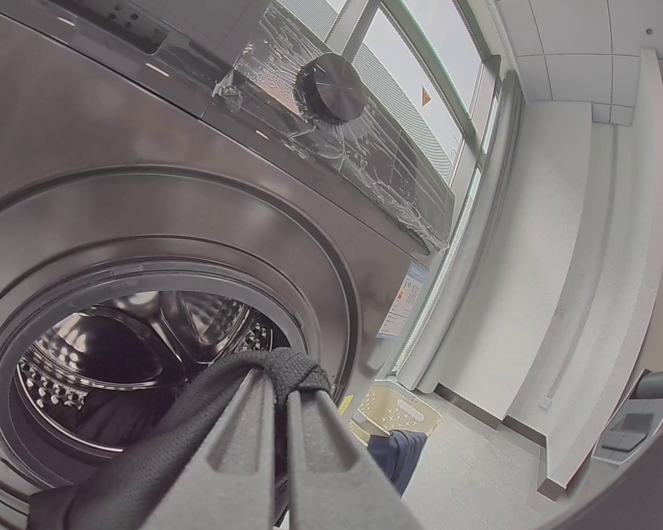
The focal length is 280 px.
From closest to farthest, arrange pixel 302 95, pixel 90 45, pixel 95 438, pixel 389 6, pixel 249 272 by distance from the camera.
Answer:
pixel 90 45, pixel 302 95, pixel 249 272, pixel 95 438, pixel 389 6

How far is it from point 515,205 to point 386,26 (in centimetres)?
176.2

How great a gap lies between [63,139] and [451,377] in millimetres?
2594

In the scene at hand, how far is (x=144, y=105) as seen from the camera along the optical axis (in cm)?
12.2

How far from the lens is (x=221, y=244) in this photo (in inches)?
7.90

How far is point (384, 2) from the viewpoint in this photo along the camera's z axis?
103.5 cm

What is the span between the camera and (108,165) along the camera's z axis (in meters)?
0.124

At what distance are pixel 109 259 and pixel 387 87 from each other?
4.981 ft

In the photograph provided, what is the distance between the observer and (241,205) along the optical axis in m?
0.196

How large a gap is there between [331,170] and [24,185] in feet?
0.733

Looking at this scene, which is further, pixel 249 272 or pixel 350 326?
pixel 350 326

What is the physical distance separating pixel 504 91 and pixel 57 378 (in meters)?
3.231

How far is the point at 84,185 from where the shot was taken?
4.75 inches

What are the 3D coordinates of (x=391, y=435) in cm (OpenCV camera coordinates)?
(15.1, 39.9, 61.9)

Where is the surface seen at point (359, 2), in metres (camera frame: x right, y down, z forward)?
(0.185, -1.144, 0.920)

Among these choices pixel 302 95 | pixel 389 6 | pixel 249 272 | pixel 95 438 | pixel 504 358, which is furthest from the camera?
pixel 504 358

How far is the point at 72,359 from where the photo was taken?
1.207 feet

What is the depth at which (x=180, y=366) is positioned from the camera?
1.731 feet

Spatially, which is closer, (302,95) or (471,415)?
(302,95)

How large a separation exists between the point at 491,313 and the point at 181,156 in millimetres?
2435

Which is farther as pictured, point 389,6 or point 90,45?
point 389,6

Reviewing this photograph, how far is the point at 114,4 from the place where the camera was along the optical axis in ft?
0.267

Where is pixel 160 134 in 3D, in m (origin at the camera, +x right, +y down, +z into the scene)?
(-0.102, -0.078, 0.136)
